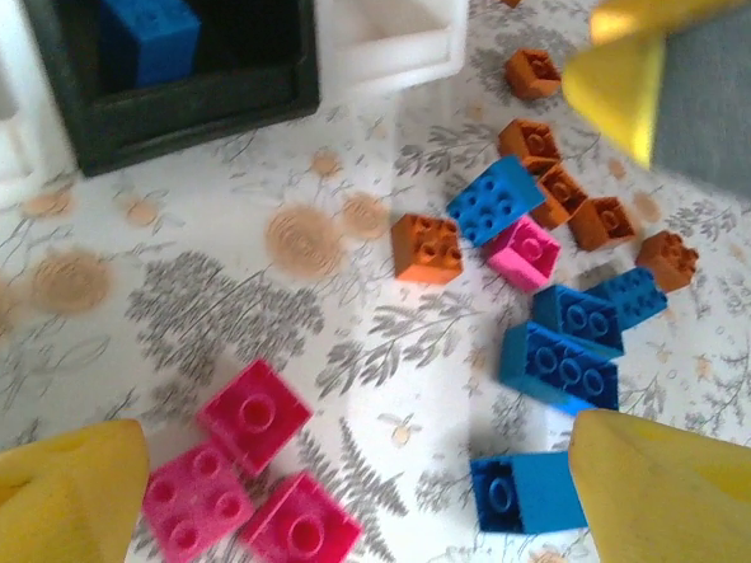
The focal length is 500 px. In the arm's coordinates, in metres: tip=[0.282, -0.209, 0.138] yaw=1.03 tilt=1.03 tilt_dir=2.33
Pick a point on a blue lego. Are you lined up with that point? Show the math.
Blue lego: at (527, 489)
Where the gripper would land if lowered vertically: (244, 485)
Offset right in the image ≈ 0.118 m
Offset up in the image ≈ 0.000 m
Image right, in the arm's axes = (cos(yaw), sin(yaw)) = (cos(1.03), sin(1.03)) = (0.515, 0.857)
Image up, in the arm's axes = (-sin(yaw), cos(yaw)) = (-0.857, 0.515)
Move = offset right × image right + offset up × image up = 0.118 × (0.515, 0.857) + 0.000 × (-0.857, 0.515) = (0.061, 0.101) m
Target = tip + move = (0.282, -0.209) + (0.061, 0.101) = (0.343, -0.108) m
Length of the move = √(0.061² + 0.101²) = 0.118 m
Lined up (within 0.02 m)? 0.118 ≥ 0.02, so no
